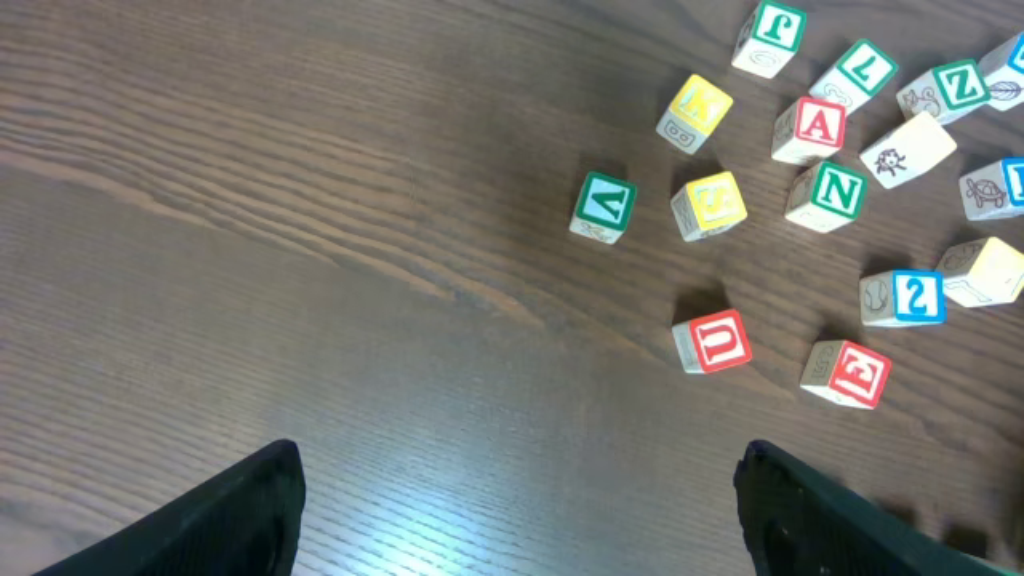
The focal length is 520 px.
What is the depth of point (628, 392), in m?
0.315
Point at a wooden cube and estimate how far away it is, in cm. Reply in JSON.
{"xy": [848, 368], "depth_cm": 28.9}
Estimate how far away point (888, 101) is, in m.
0.347
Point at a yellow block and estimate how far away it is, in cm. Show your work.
Position in the image: (701, 104)
Edge pixels: (680, 90), (720, 117)
Size in pixels = √((720 - 680)² + (117 - 90)²) = 48 px
True size ≈ 2.9 cm
Depth = focal length × true size / size in pixels = 520 × 2.9 / 48 = 31.4 cm
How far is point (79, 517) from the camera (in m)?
0.299
